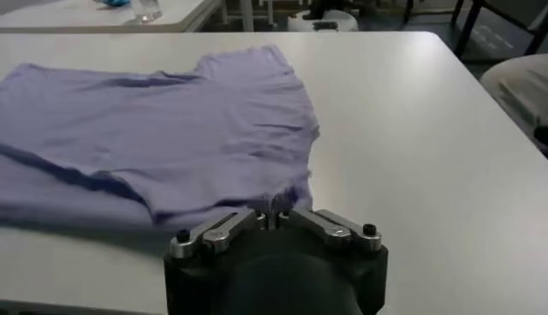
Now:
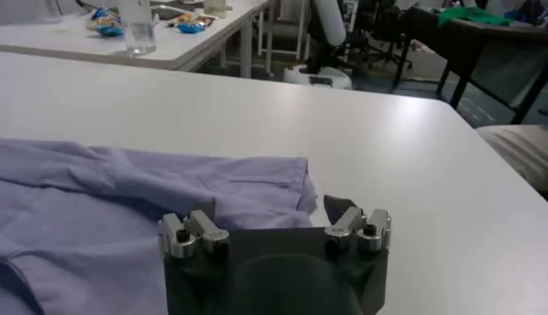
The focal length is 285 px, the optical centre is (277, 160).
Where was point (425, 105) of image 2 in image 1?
[413, 38]
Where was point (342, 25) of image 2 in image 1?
out of view
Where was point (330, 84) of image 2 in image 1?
[336, 28]
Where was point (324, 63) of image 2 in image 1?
[327, 7]
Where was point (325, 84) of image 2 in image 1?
[330, 28]
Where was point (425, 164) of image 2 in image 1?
[404, 90]
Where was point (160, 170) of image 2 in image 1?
[187, 115]
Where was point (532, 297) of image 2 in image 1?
[467, 174]
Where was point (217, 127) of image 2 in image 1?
[226, 78]
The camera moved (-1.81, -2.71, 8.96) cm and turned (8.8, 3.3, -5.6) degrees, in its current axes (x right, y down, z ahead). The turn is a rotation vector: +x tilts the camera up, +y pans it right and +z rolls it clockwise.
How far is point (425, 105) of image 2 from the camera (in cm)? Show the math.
In image 1: (413, 38)
Lens distortion: small
Without the rotation = (413, 38) rotated by (-8.8, -3.3, 5.6) degrees = (396, 101)
Parallax in x = 396 - 425 = -29 px
Pixels from centre = 396 - 277 = 119 px
Depth = (focal length * move right - pixels from centre * move ahead) / parallax = (285 * (-1.81) - 119 * 8.96) / (-29) = (-515.85 - 1066.24) / (-29) = -1582.09 / (-29) = 54.6 cm
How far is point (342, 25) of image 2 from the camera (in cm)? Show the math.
In image 1: out of view, so can't triangulate
Estimated depth: about 206.7 cm
